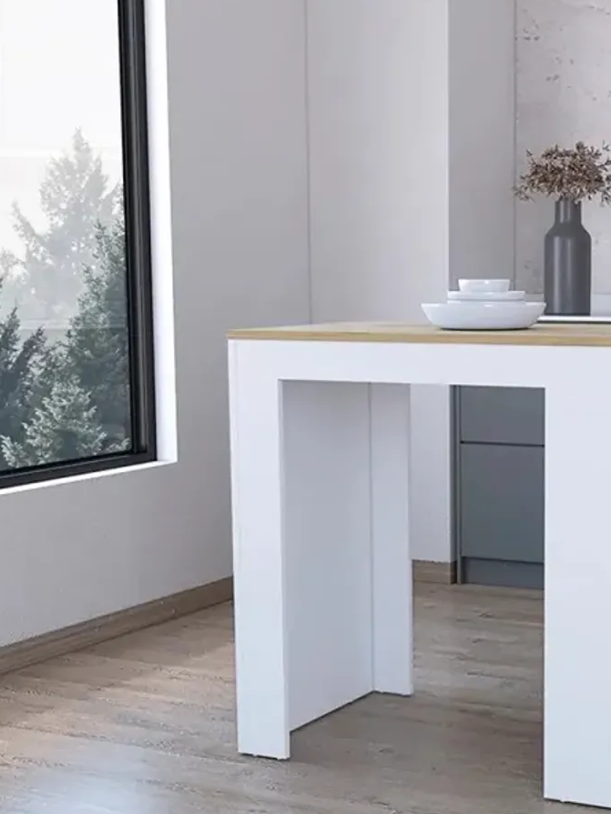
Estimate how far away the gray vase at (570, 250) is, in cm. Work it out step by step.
Edge pixels: (567, 198), (567, 316)
True size ≈ 39.3 cm
Size in pixels = 316 − 198 = 118 px
Focal length ≈ 1520 px
Depth = focal length × true size ÷ size in pixels = 1520 × 39.3 ÷ 118 = 506.2 cm
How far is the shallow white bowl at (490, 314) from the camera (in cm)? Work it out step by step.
Edge pixels: (423, 311), (542, 311)
True size ≈ 24.2 cm
Size in pixels = 542 − 423 = 119 px
Depth = focal length × true size ÷ size in pixels = 1520 × 24.2 ÷ 119 = 309.1 cm
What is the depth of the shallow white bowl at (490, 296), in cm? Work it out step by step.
Edge pixels: (446, 296), (525, 295)
True size ≈ 16.1 cm
Size in pixels = √((525 − 446)² + (296 − 295)²) = 79 px
Depth = focal length × true size ÷ size in pixels = 1520 × 16.1 ÷ 79 = 309.8 cm
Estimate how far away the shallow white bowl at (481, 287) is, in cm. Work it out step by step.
Edge pixels: (458, 286), (511, 287)
True size ≈ 10.9 cm
Size in pixels = √((511 − 458)² + (287 − 286)²) = 53 px
Depth = focal length × true size ÷ size in pixels = 1520 × 10.9 ÷ 53 = 312.6 cm
